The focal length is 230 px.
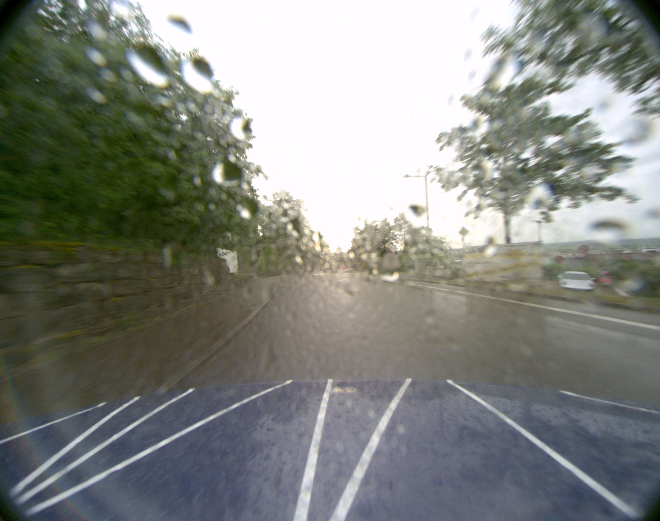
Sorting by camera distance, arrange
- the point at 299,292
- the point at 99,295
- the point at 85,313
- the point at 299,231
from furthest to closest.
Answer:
the point at 299,231
the point at 299,292
the point at 99,295
the point at 85,313

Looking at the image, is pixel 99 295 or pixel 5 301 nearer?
pixel 5 301

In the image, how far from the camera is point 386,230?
69234 millimetres

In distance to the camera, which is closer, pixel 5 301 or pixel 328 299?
pixel 5 301

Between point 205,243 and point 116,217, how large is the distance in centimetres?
559

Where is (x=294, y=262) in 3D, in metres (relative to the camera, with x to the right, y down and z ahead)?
(-10.17, -0.04, 64.69)

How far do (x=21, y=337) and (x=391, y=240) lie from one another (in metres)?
78.7

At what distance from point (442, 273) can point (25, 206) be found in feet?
90.4

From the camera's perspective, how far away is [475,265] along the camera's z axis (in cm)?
1177

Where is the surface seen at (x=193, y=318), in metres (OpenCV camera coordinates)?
(-4.18, 1.69, 7.04)

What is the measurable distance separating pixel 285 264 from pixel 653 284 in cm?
4927

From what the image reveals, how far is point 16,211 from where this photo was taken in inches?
178

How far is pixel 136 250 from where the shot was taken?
6.98 m

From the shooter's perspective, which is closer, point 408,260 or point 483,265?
point 483,265

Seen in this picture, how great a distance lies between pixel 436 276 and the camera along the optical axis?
25.0 metres

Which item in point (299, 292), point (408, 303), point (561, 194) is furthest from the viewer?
point (299, 292)

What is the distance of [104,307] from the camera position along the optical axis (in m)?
5.44

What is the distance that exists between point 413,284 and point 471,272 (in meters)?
3.31

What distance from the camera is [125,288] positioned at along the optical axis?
600 centimetres

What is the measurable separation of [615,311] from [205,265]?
14.2 metres

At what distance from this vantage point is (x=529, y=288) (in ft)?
30.3

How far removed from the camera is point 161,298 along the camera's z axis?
23.6 feet

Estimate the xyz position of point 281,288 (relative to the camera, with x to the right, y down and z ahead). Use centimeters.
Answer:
(-349, 178, 1627)
